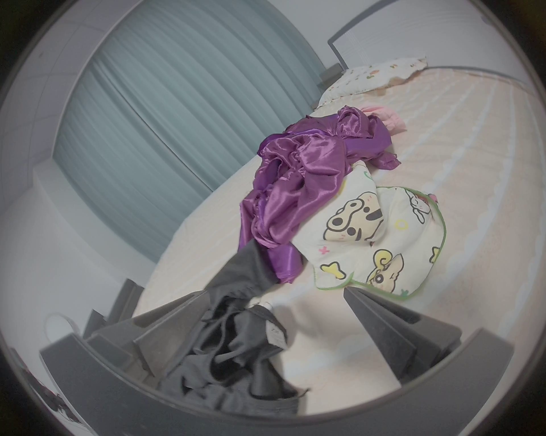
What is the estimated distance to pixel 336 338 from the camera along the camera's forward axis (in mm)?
98

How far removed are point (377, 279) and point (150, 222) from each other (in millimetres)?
2247

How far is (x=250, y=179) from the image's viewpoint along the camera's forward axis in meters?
0.62

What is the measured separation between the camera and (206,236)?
0.49 metres

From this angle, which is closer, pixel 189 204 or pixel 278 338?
pixel 278 338

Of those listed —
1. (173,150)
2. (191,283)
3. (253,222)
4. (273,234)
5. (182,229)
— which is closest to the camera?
(273,234)

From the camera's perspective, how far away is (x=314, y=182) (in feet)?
0.44

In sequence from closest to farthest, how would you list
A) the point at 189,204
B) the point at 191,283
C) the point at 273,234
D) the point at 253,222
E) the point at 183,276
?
the point at 273,234 < the point at 253,222 < the point at 191,283 < the point at 183,276 < the point at 189,204

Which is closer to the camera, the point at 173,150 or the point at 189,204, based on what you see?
the point at 173,150

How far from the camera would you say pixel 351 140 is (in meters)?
0.18

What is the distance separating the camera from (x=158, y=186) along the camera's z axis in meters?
1.38

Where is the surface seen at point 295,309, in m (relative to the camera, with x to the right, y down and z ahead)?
(0.024, 0.098, 0.142)

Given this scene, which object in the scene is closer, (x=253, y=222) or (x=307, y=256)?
(x=307, y=256)

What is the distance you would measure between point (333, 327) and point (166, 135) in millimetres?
1737

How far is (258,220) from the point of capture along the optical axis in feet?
0.65

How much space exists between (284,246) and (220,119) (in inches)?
57.14

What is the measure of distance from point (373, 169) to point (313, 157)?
11.5 centimetres

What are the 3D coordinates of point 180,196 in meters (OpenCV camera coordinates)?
(-1.034, -0.247, 1.478)

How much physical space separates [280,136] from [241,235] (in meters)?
0.21

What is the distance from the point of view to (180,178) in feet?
4.51

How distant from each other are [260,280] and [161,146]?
168.0 cm

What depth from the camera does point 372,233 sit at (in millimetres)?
91

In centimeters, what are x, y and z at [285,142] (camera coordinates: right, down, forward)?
(2.5, -14.0, 25.5)
